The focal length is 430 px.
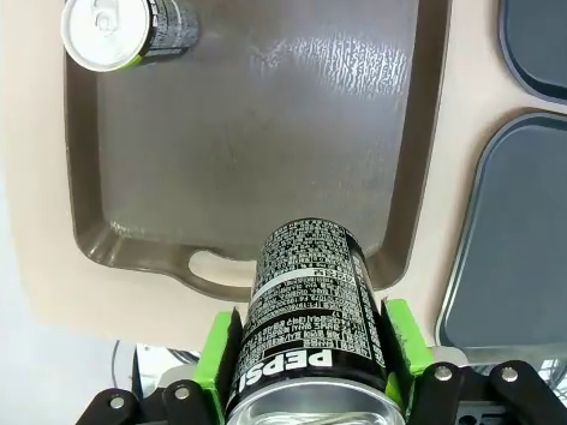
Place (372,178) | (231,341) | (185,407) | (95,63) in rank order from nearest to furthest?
(185,407), (231,341), (95,63), (372,178)

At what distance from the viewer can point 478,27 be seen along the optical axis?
0.990 feet

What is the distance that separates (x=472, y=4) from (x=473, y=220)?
0.187m

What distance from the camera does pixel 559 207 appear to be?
1.177ft

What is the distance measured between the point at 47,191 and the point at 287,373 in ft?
1.148

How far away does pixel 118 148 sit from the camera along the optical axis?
1.130 ft

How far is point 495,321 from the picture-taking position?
0.410m

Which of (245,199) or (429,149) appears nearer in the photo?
(429,149)

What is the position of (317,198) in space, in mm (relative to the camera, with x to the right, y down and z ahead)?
(28, -12, 359)

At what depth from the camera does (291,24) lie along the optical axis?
0.304 m

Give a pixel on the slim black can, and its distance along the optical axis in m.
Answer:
(308, 323), 0.115 m

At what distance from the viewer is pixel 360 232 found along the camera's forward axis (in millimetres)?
371

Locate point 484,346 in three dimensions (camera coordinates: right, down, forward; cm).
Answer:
(22.0, 14.6, 42.4)

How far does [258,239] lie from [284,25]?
0.179 metres

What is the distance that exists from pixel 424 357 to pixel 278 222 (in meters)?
0.269

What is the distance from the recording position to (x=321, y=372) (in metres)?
0.097

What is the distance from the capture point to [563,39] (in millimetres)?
298

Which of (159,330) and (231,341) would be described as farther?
(159,330)
